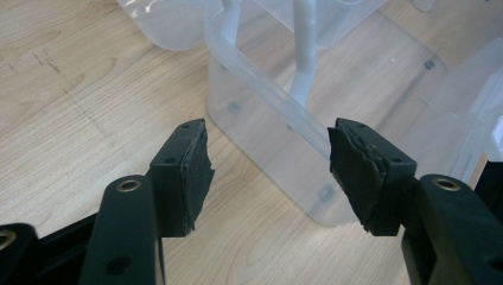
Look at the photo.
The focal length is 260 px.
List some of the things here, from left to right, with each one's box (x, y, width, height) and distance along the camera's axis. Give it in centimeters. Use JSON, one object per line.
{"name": "clear plastic container", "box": [117, 0, 88, 50], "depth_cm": 28.3}
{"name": "clear plastic container", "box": [204, 0, 299, 226], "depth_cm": 14.4}

